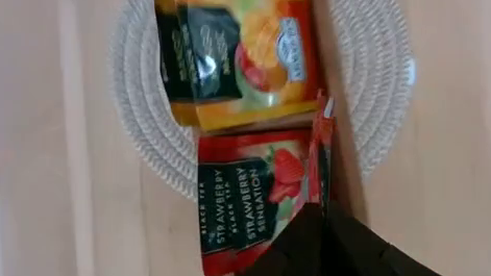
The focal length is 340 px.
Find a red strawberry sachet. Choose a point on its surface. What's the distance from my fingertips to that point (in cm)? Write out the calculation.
Where the fingertips would meet: at (322, 216), depth: about 11.0 cm
Red strawberry sachet: at (251, 166), depth: about 17.0 cm
Forward = object depth - fingertip depth = 17.0 - 11.0 = 6.0 cm
Right of the fingertips: about -3.0 cm
Down from the fingertips: about -1.5 cm
Distance = sqrt(forward^2 + right^2 + down^2) = sqrt(6.0^2 + (-3.0)^2 + (-1.5)^2) = 6.9 cm
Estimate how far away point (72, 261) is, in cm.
22.0
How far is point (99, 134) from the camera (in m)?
0.22
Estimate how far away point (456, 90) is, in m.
0.23
